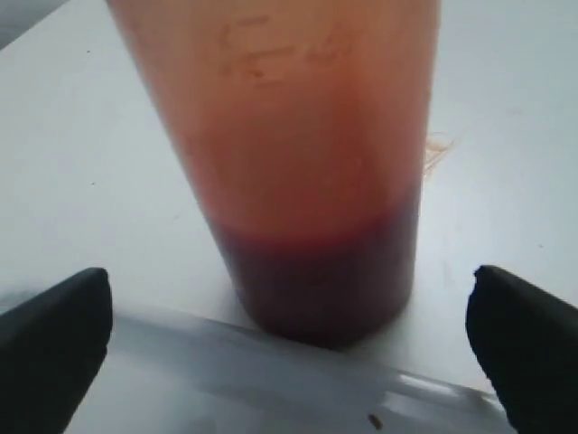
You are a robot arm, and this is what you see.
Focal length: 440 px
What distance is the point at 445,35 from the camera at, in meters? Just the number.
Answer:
0.257
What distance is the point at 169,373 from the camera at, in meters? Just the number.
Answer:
0.147
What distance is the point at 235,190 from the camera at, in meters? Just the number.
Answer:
0.094
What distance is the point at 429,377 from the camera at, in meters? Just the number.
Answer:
0.135
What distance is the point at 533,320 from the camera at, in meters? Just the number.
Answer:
0.084
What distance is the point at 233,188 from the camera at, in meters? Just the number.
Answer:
0.093
